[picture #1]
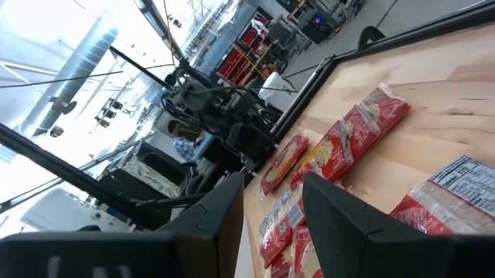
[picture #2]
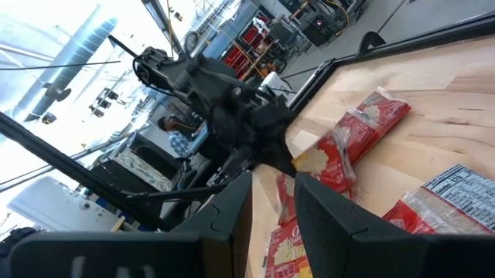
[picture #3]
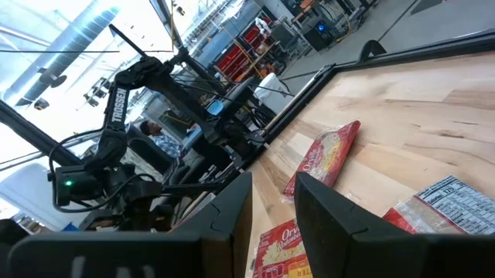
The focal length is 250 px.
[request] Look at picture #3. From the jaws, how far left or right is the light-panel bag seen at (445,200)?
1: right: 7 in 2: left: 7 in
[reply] 1: right: 7 in
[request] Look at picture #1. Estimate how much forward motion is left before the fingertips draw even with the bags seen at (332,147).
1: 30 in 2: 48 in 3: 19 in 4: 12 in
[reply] 4: 12 in
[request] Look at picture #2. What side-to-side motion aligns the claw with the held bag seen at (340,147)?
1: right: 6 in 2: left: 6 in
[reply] 1: right: 6 in
